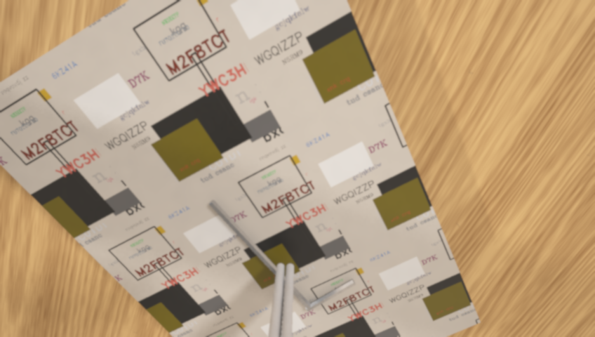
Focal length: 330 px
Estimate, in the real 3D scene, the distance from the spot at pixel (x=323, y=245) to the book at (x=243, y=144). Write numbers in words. three inches
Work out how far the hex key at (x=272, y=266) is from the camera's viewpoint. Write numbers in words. seven inches
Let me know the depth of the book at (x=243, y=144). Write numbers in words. six inches
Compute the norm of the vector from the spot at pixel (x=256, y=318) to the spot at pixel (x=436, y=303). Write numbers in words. four inches
